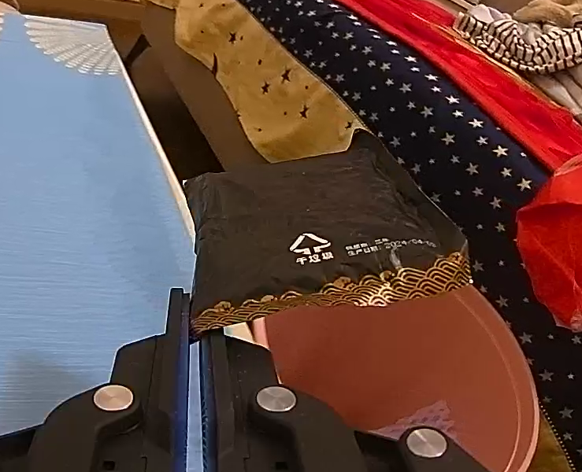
How far away from the viewer does the spot at pixel (510, 398) sit? No need to be exact. -> 36 centimetres
the spot at pixel (537, 351) further from lens than the spot at pixel (130, 405) -> yes
What's the z-distance of the spot at pixel (550, 348) from the camera? No need to be exact. -> 36 centimetres
camera to the spot at pixel (101, 99) distance pls
No need to be exact. -> 38 centimetres
How far back from the lens is the spot at pixel (255, 9)? No need to be exact. -> 68 centimetres
